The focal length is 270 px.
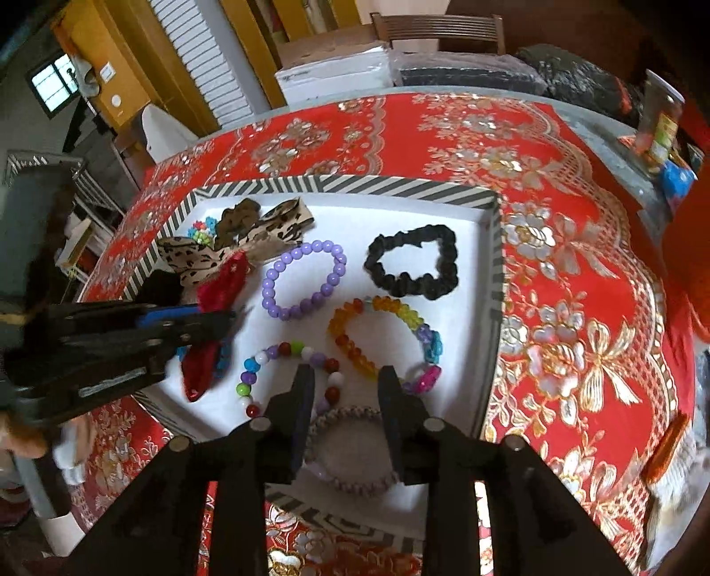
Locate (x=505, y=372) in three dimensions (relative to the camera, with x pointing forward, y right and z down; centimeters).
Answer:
(14.3, 10.0, 4.3)

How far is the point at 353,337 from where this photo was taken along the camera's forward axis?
0.18 meters

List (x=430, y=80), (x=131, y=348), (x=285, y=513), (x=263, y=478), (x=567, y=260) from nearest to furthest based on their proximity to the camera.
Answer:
(x=263, y=478) < (x=131, y=348) < (x=285, y=513) < (x=567, y=260) < (x=430, y=80)

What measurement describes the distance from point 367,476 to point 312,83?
0.68 metres

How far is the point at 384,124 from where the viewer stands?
31.4 cm

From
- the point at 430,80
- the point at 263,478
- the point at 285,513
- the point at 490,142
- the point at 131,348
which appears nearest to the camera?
the point at 263,478

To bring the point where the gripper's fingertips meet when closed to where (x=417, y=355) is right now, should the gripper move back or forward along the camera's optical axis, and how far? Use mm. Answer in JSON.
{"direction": "forward", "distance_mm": 32}

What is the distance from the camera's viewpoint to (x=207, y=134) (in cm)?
93.6

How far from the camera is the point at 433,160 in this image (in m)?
0.25

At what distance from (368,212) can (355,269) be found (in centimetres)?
5.9

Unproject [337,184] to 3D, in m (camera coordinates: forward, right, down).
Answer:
(0.216, -0.004, -0.101)

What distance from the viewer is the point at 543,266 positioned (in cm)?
16.6

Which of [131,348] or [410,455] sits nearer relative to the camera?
[410,455]

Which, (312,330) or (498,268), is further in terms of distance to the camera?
(312,330)

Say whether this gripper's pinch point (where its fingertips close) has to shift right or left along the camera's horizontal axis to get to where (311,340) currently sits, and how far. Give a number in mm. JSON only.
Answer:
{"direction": "left", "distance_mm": 23}

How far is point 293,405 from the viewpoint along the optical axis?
90 mm

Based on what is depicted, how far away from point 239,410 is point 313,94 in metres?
0.64

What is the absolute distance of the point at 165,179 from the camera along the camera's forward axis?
1.495 ft

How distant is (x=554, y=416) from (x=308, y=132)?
44.4 cm

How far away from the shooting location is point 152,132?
0.75 m

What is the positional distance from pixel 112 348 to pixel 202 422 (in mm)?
111

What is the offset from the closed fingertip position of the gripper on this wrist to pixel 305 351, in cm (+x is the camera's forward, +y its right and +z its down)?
(4.8, -2.6, -0.5)

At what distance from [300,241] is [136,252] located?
0.31 meters

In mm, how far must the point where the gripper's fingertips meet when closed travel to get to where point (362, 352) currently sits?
43

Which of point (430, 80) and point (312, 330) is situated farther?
point (430, 80)

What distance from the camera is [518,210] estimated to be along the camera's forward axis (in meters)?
0.19

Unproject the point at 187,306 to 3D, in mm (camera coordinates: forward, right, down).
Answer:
(167, -107, 2)
